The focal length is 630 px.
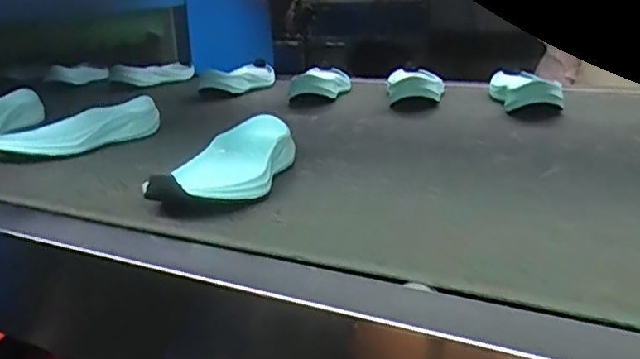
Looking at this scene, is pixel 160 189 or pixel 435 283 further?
pixel 160 189

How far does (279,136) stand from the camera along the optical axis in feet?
1.929

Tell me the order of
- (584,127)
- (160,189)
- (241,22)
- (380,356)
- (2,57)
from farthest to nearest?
(241,22), (2,57), (584,127), (380,356), (160,189)

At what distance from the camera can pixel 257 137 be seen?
0.601 meters

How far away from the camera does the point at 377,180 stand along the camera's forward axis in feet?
1.877

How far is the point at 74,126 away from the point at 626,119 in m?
0.644

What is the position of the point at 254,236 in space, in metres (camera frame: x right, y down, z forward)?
(-0.046, 0.041, 0.449)

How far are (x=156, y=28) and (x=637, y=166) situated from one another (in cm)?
98.5

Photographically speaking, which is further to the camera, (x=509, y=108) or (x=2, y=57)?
(x=2, y=57)

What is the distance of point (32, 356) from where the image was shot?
110.6 cm

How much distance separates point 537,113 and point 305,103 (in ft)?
1.083

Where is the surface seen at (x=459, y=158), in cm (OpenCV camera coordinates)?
(13.8, -2.1, 62.3)

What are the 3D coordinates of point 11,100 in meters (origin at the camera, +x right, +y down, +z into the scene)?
(-0.400, -0.102, 0.822)

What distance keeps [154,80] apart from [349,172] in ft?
2.016

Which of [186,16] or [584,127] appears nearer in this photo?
[584,127]

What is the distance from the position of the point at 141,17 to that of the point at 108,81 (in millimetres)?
162

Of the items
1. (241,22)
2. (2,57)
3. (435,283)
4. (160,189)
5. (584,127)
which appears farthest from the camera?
(241,22)

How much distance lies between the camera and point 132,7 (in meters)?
1.184

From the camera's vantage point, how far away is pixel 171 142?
2.563 feet

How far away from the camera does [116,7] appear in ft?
3.772

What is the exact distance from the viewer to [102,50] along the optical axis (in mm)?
1208

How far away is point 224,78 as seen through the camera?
1.036 m

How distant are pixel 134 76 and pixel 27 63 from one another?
18.7 centimetres
